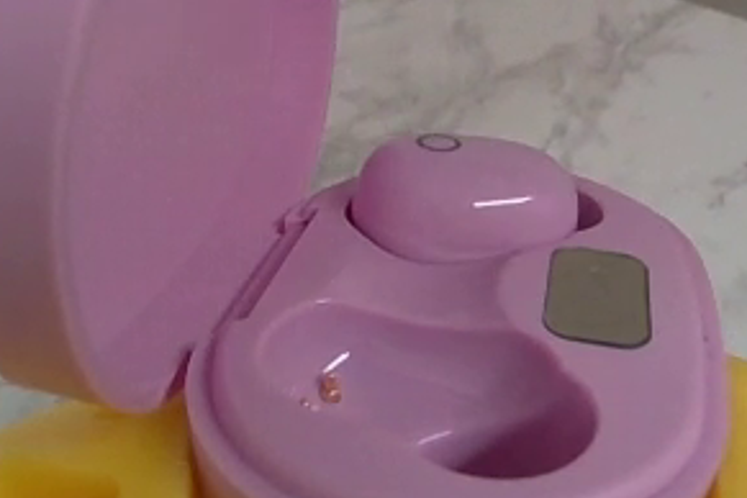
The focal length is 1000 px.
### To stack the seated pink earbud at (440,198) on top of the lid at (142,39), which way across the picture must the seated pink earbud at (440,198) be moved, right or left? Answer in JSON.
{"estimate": "left"}

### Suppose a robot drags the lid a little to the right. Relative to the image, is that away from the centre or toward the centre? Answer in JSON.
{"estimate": "toward the centre"}

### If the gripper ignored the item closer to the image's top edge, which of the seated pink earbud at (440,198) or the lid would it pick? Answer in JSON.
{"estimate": "the seated pink earbud"}

